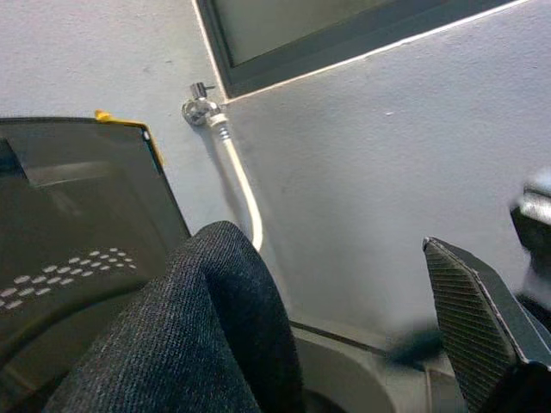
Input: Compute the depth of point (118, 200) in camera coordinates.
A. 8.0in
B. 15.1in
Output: B
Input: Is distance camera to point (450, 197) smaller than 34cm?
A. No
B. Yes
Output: A
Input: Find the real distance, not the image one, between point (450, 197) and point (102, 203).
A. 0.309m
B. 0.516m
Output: B
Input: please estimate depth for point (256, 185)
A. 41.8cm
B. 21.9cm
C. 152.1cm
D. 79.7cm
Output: D
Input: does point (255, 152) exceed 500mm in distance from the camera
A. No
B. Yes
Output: B
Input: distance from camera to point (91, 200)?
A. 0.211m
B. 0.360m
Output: B
